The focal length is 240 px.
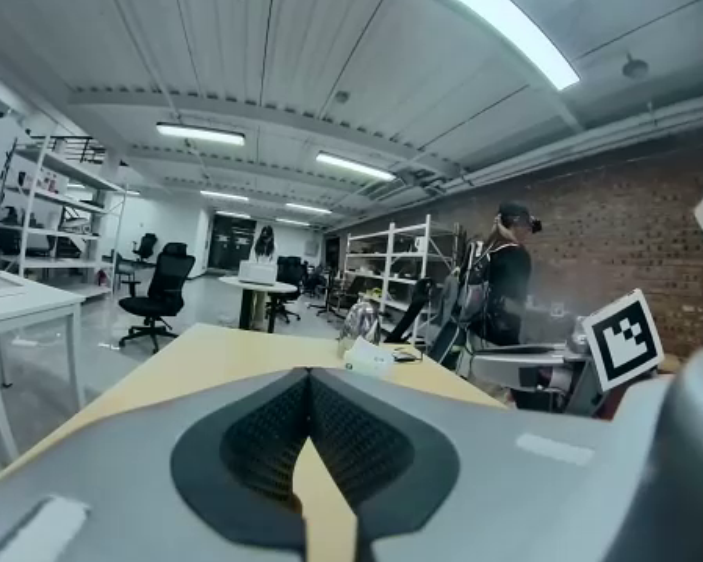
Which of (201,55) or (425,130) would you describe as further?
(425,130)

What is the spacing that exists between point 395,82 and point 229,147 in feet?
9.449

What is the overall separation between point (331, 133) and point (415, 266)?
8.706 ft

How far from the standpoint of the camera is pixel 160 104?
169.6 cm

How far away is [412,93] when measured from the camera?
197.9cm

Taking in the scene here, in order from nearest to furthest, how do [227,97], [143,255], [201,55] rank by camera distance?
[201,55] → [227,97] → [143,255]

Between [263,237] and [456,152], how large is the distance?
295.3 centimetres

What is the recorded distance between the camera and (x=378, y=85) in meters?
1.903

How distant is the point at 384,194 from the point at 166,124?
149.25 inches

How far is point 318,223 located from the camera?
18.104 ft

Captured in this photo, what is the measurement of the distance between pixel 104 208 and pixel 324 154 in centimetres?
340.5

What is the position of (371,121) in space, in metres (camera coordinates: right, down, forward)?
(0.312, -1.914, 2.527)

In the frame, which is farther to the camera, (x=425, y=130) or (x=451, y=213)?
(x=451, y=213)

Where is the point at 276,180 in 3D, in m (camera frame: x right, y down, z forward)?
(-1.569, -2.162, 4.612)

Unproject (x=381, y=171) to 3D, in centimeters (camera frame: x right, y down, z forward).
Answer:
(45.6, -152.6, 315.3)

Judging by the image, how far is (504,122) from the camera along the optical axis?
7.244 ft

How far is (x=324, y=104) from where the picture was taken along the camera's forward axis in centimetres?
221.2

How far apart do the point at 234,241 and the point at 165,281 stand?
3235 millimetres

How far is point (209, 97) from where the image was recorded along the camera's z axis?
6.323 feet

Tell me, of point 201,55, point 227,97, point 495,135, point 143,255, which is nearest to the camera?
point 201,55

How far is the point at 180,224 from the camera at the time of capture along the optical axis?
4.319 m

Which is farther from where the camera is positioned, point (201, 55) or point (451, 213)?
point (451, 213)

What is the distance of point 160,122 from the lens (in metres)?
1.875
